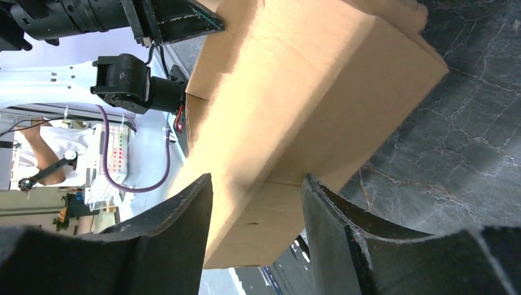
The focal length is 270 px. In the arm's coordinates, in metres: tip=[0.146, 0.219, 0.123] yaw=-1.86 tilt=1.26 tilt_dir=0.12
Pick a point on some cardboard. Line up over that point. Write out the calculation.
Cardboard: pixel (313, 76)
Spot straight below the gripper: (256, 178)
Offset right in the image ≈ 0.046 m
Offset up in the image ≈ 0.043 m
Image right, in the arm's axes = (cos(yaw), sin(yaw)) = (cos(-1.86), sin(-1.86)) = (-0.285, -0.958)
Image up, in the arm's axes = (-sin(yaw), cos(yaw)) = (0.958, -0.285)
Move = offset right × image right + offset up × image up = 0.046 × (-0.285, -0.958) + 0.043 × (0.958, -0.285) = (0.028, -0.056) m
Target = tip + move = (0.146, 0.219) + (0.028, -0.056) = (0.174, 0.163) m
Distance to move = √(0.028² + (-0.056)²) = 0.063 m
Already lined up (within 0.02 m)? 0.063 ≥ 0.02, so no
